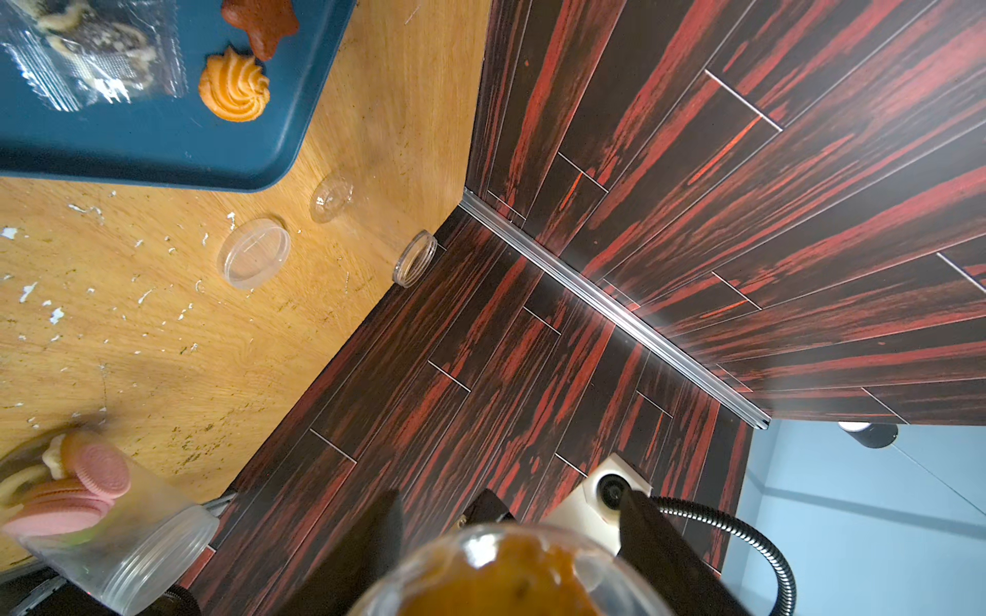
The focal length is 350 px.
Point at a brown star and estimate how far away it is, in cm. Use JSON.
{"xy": [259, 23], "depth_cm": 19.5}
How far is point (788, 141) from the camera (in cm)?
40.2
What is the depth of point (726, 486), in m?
0.835
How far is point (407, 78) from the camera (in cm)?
37.6
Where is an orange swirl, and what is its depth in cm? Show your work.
Position in the image: (235, 87)
Edge pixels: (221, 118), (248, 56)
Size in the image = √((248 - 221)² + (118 - 56)²) = 68 px
Actual size ≈ 3.9 cm
Depth = focal length × actual size / size in the image = 350 × 3.9 / 68 = 20.1 cm
